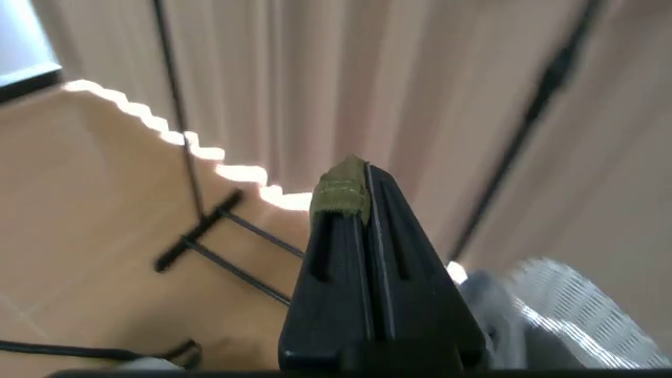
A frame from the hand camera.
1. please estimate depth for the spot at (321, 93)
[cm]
That's 88.9 cm.
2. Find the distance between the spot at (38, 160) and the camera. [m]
About 1.185 m from the camera.
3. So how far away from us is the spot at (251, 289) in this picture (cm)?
I'd say 95.5 cm.
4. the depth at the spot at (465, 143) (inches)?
The camera is 32.6 in from the spot at (465, 143).
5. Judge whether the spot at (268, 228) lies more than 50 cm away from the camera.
yes
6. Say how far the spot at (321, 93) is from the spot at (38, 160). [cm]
The distance is about 107.0 cm.
